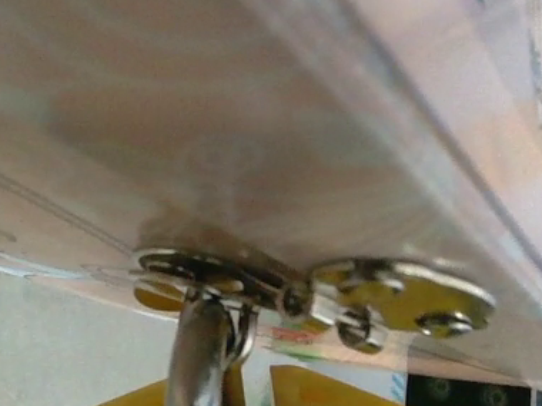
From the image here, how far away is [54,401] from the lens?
0.578 feet

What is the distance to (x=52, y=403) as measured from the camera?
0.17 meters

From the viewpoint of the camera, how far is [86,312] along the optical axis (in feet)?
0.62

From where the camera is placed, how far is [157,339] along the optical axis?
24.3 centimetres

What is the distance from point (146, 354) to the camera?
0.766 feet

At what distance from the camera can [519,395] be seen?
0.581ft

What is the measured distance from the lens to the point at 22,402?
161 mm

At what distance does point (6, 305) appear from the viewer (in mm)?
153
